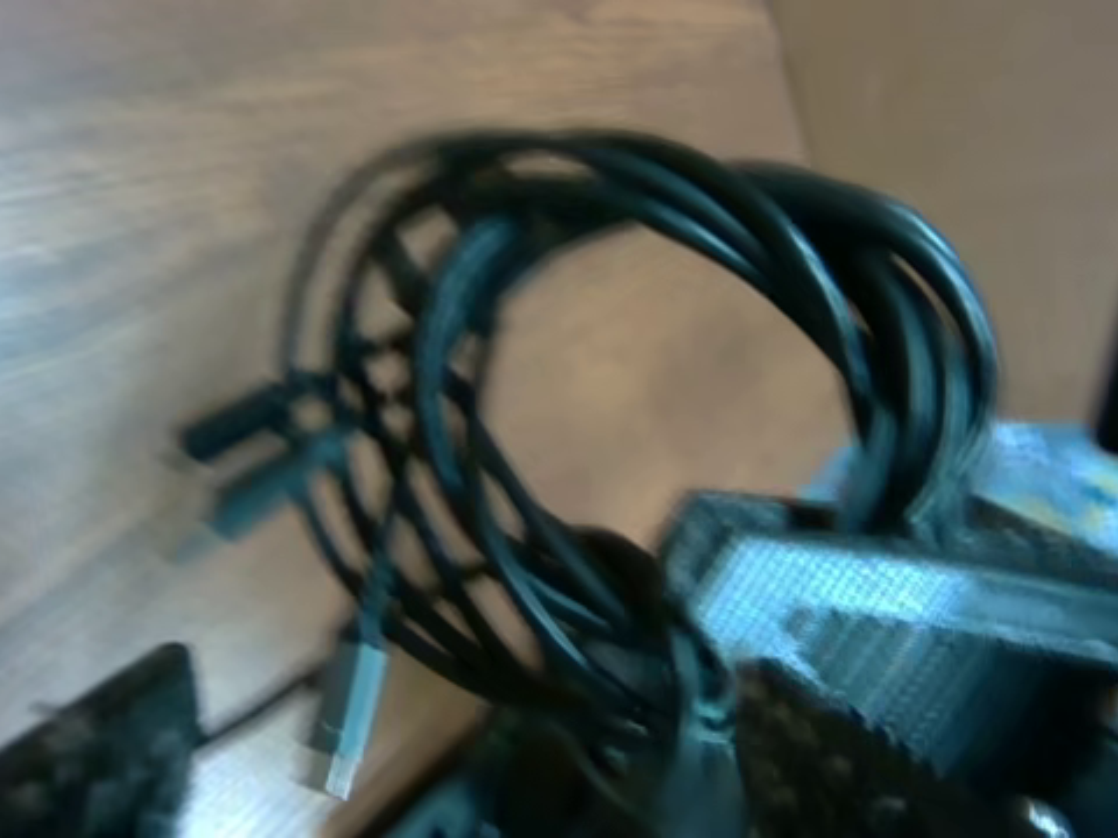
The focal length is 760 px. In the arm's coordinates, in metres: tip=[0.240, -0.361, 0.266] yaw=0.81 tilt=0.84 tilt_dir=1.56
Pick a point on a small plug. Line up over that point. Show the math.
Small plug: pixel (352, 676)
Going straight down, the gripper lands at: (46, 539)
Gap right in the image ≈ 0.017 m
Gap up in the image ≈ -0.012 m
Image right, in the arm's axes = (cos(yaw), sin(yaw)) = (cos(0.81), sin(0.81)) = (0.689, 0.724)
Image up, in the arm's axes = (-sin(yaw), cos(yaw)) = (-0.724, 0.689)
Move = gap right × image right + gap up × image up = 0.017 × (0.689, 0.724) + (-0.012) × (-0.724, 0.689) = (0.020, 0.004) m
New position = tip + move = (0.240, -0.361) + (0.020, 0.004) = (0.260, -0.357) m
Distance to move = √(0.020² + 0.004²) = 0.02040 m
Lined up already (within 0.02 m)? 0.02040 ≥ 0.02, so no
